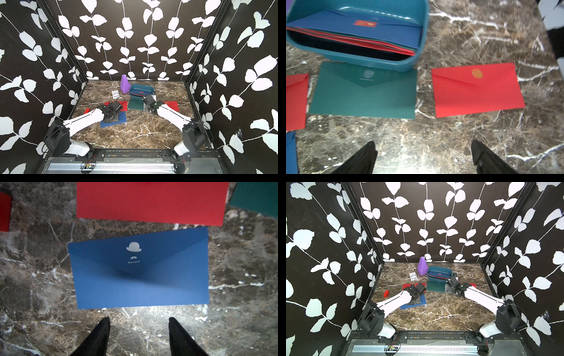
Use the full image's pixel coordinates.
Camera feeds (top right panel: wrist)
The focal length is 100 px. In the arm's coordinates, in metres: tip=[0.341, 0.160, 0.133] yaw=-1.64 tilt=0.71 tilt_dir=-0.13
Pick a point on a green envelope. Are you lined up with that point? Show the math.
Green envelope: at (364, 98)
Going straight down, the gripper lands at: (421, 128)
Offset right in the picture ≈ -0.127 m
Offset up in the picture ≈ 0.060 m
Picture right, in the arm's axes = (cos(yaw), sin(yaw)) = (cos(-1.64), sin(-1.64)) = (-0.069, -0.998)
Picture up, in the arm's axes = (-sin(yaw), cos(yaw)) = (0.998, -0.069)
Move = offset right × picture right + offset up × picture up = -0.127 × (-0.069, -0.998) + 0.060 × (0.998, -0.069) = (0.069, 0.123) m
New position = tip + move = (0.341, 0.160) + (0.069, 0.123) = (0.410, 0.283) m
Distance to move = √(0.069² + 0.123²) = 0.141 m
Lined up (within 0.02 m)? 0.141 ≥ 0.02, so no
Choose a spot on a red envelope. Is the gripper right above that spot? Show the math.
Red envelope: at (477, 90)
Going straight down, the gripper lands at: (421, 128)
Offset right in the picture ≈ 0.136 m
Offset up in the picture ≈ 0.084 m
Picture right, in the arm's axes = (cos(yaw), sin(yaw)) = (cos(-1.64), sin(-1.64)) = (-0.069, -0.998)
Picture up, in the arm's axes = (-sin(yaw), cos(yaw)) = (0.998, -0.069)
Move = offset right × picture right + offset up × picture up = 0.136 × (-0.069, -0.998) + 0.084 × (0.998, -0.069) = (0.074, -0.142) m
New position = tip + move = (0.341, 0.160) + (0.074, -0.142) = (0.415, 0.018) m
Distance to move = √(0.074² + (-0.142)²) = 0.160 m
Lined up (within 0.02 m)? 0.160 ≥ 0.02, so no
